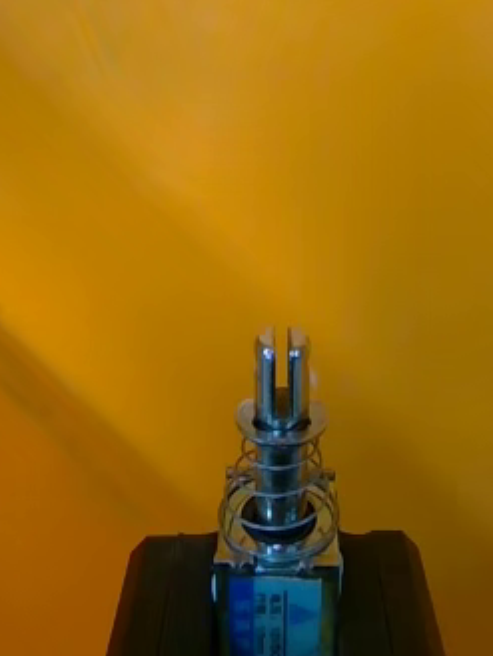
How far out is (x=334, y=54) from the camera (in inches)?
5.80

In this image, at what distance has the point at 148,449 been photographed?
0.20m

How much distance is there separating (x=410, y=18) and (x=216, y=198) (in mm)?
54

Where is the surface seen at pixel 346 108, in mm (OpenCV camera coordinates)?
(20, -44, 152)

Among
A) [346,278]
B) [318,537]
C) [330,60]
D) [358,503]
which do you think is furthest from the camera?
[358,503]

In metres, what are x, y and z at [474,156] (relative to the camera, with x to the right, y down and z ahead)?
(0.046, -0.034, 0.152)

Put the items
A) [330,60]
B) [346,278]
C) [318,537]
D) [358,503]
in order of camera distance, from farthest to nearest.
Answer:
[358,503] > [346,278] > [330,60] > [318,537]

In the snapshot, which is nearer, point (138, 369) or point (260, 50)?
point (260, 50)

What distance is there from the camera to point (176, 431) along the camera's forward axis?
0.20 m

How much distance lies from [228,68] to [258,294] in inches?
1.97

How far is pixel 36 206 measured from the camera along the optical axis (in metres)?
0.17

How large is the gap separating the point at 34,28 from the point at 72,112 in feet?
0.06

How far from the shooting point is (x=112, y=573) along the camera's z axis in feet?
0.59

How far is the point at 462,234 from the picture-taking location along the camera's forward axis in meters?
0.16

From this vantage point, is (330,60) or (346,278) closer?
(330,60)

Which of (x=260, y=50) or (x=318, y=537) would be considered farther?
(x=260, y=50)

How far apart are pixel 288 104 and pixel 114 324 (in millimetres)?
66

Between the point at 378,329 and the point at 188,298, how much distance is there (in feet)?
0.14

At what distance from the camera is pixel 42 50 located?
15.7cm

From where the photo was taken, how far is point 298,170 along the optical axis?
0.16 m

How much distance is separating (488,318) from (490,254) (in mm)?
15

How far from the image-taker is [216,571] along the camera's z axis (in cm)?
9.9

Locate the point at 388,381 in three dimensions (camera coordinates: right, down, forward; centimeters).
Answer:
(3.2, 1.2, 17.9)
